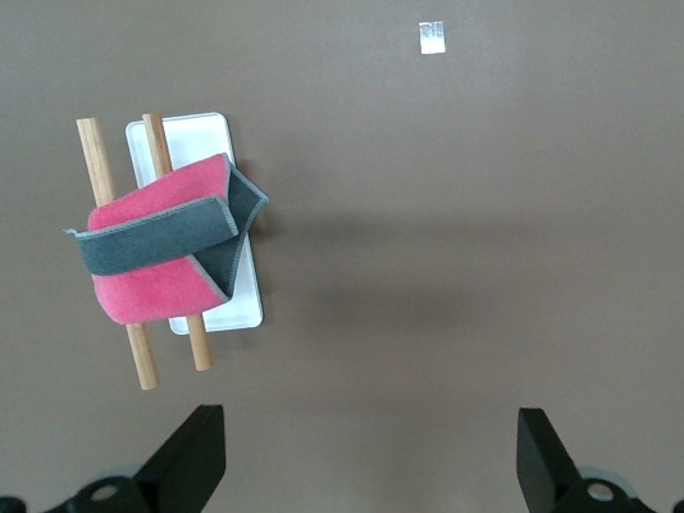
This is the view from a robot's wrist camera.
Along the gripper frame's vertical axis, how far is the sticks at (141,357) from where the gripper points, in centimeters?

down 7.5 cm

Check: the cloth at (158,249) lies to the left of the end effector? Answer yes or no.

yes

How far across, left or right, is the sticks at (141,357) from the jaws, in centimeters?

left 22.3 cm

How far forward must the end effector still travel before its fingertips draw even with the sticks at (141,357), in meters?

0.266 m

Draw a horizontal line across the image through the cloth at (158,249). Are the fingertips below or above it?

below

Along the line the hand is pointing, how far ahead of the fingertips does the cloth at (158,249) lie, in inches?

10.1 in

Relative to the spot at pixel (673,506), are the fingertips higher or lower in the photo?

higher

